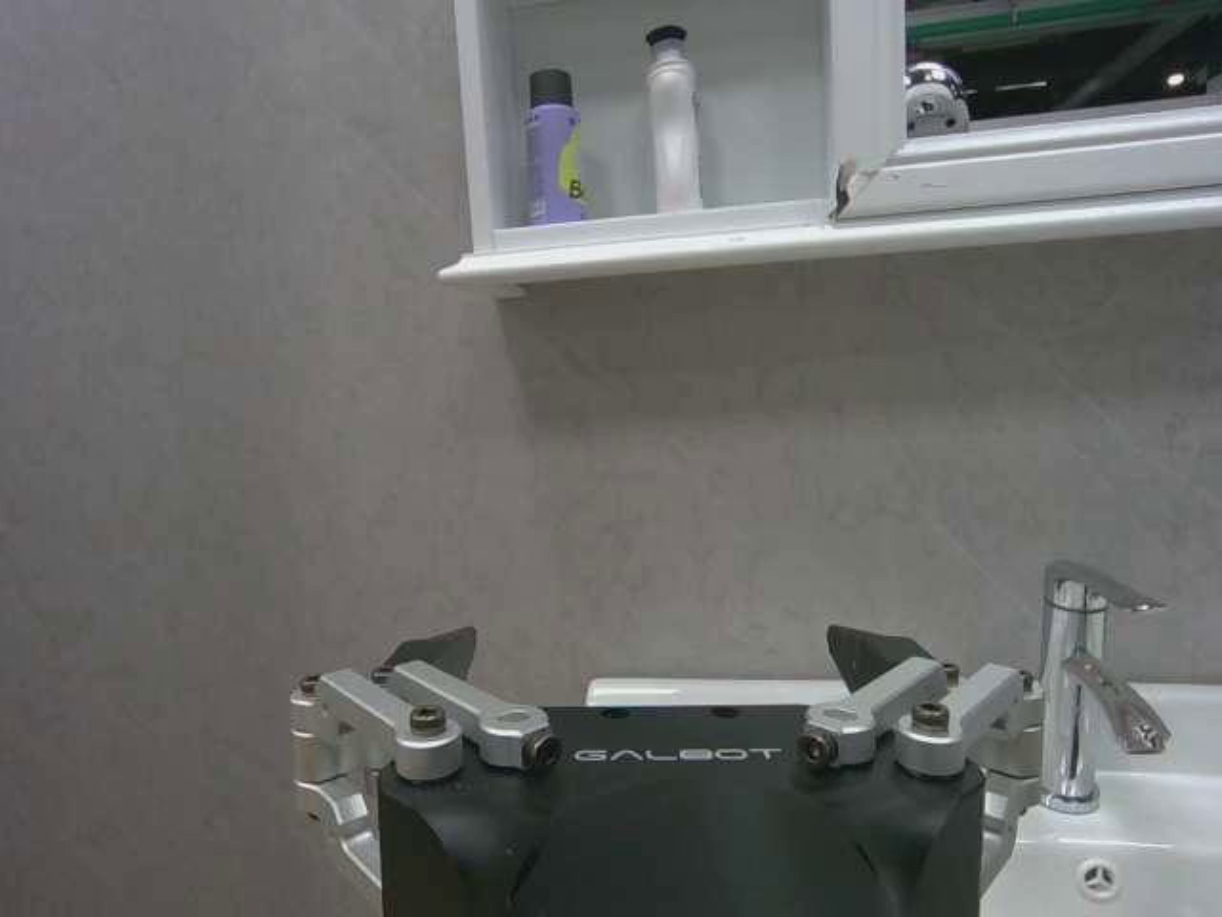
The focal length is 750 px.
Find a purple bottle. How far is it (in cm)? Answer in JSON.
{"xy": [554, 123], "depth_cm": 58.7}
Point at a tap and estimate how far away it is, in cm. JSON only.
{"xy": [1079, 593], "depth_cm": 54.1}
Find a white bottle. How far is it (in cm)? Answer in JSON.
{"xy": [673, 75], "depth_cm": 58.3}
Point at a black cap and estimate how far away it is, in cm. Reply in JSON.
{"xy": [548, 85], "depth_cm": 58.6}
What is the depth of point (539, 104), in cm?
58.7
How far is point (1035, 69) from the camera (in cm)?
53.6
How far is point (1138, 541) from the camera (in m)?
0.618
